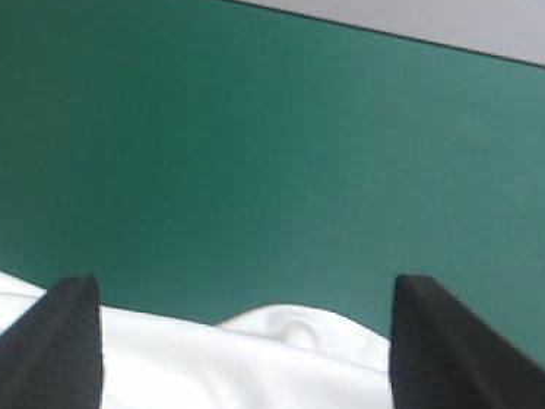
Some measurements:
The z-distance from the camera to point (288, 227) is 36.1 cm.
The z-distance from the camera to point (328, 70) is 39.2 cm.
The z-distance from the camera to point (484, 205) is 35.4 cm.
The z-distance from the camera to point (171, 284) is 35.8 cm.
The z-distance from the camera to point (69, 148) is 39.4 cm.
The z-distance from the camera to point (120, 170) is 38.6 cm.
